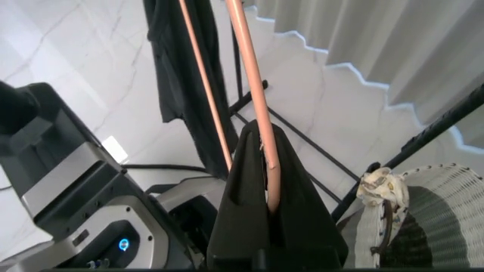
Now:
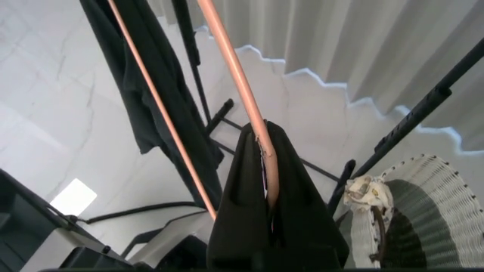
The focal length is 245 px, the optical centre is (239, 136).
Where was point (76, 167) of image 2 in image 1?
[112, 118]
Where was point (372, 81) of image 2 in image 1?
[417, 86]
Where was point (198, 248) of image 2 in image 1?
[205, 209]
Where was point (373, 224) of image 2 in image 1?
[382, 218]
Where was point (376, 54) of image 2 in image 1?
[427, 56]
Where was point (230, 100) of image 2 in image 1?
[265, 82]
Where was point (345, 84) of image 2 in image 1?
[387, 85]
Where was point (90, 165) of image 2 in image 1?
[124, 119]
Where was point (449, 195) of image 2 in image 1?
[475, 212]
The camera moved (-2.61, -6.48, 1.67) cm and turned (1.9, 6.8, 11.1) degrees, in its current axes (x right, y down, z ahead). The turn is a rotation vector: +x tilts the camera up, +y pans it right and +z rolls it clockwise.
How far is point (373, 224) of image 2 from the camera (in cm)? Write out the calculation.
In image 1: (382, 218)
Lens distortion: small
With the camera's turn undone = (382, 218) rotated by (-1.9, -6.8, -11.1) degrees = (359, 197)
Shift in y = 197 − 224 = -27 px
Pixels from centre = 197 − 136 = 61 px
Depth = (focal length × move down − pixels from centre × move ahead) ÷ shift = (245 × (-6.48) − 61 × 1.67) ÷ (-27) = (-1587.6 − 101.87) ÷ (-27) = -1689.47 ÷ (-27) = 62.6 cm
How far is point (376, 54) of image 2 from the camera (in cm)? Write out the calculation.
In image 1: (427, 56)
Lens distortion: small
With the camera's turn undone = (427, 56) rotated by (-1.9, -6.8, -11.1) degrees = (367, 41)
Shift in y = 41 − 54 = -13 px
Pixels from centre = 41 − 136 = -95 px
Depth = (focal length × move down − pixels from centre × move ahead) ÷ shift = (245 × (-6.48) − (-95) × 1.67) ÷ (-13) = (-1587.6 − (-158.65)) ÷ (-13) = -1428.95 ÷ (-13) = 109.9 cm
